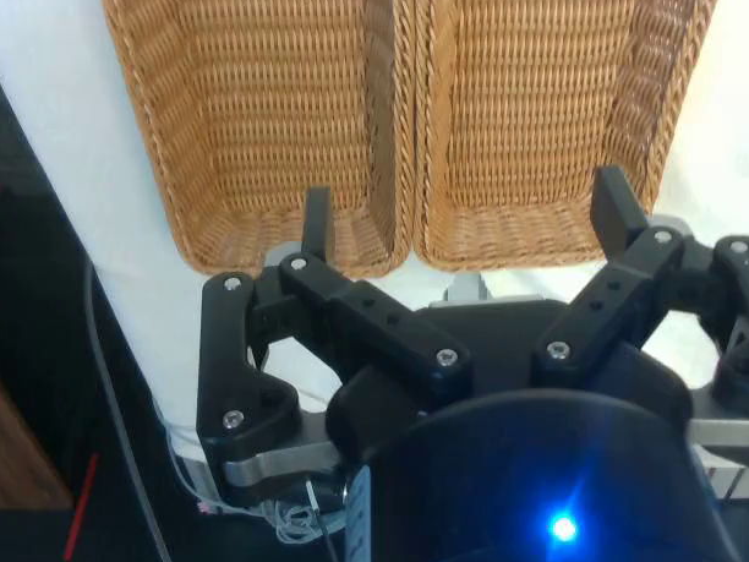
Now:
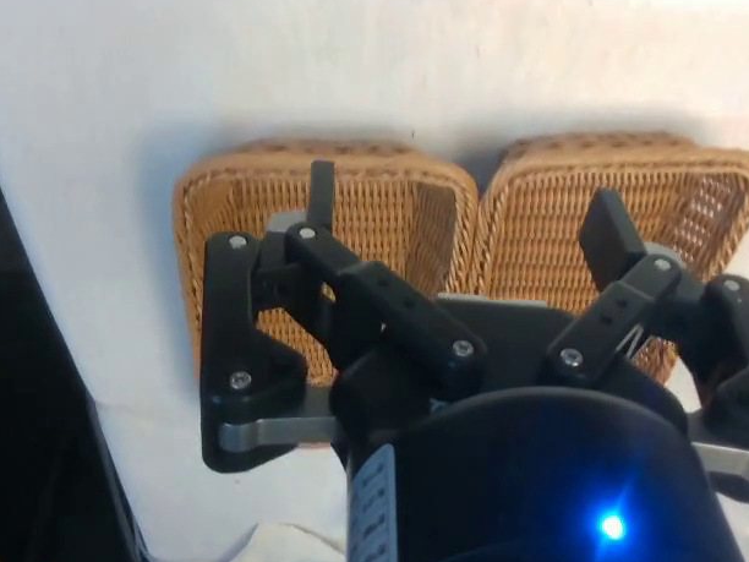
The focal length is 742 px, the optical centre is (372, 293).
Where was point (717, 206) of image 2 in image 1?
[678, 8]
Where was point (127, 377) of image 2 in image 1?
[110, 226]
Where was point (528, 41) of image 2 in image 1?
out of view
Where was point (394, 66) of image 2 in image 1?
out of view
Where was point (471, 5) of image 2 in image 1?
out of view
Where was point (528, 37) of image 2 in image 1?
out of view
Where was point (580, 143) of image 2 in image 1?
out of view
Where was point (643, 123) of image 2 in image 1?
out of view
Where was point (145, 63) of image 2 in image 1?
out of view
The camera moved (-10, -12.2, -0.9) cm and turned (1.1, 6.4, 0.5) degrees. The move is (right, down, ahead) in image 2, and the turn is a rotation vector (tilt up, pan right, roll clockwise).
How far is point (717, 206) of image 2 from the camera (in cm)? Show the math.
Same point in image 1: (678, 8)
Lens distortion: small
With the camera's turn undone = (678, 8) rotated by (-1.1, -6.4, -0.5) degrees = (581, 32)
Disparity in y = 32 - 206 = -174 px
Pixels from centre = 32 - 293 = -261 px
Depth = (focal length * move down - pixels from centre * move ahead) / disparity = (742 * (-12.2) - (-261) * (-0.9)) / (-174) = (-9052.4 - 234.9) / (-174) = -9287.3 / (-174) = 53.4 cm
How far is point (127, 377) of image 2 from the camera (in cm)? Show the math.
Same point in image 1: (110, 226)
Lens distortion: small
With the camera's turn undone = (110, 226) rotated by (-1.1, -6.4, -0.5) degrees = (12, 240)
Disparity in y = 240 - 377 = -137 px
Pixels from centre = 240 - 293 = -53 px
Depth = (focal length * move down - pixels from centre * move ahead) / disparity = (742 * (-12.2) - (-53) * (-0.9)) / (-137) = (-9052.4 - 47.7) / (-137) = -9100.1 / (-137) = 66.4 cm
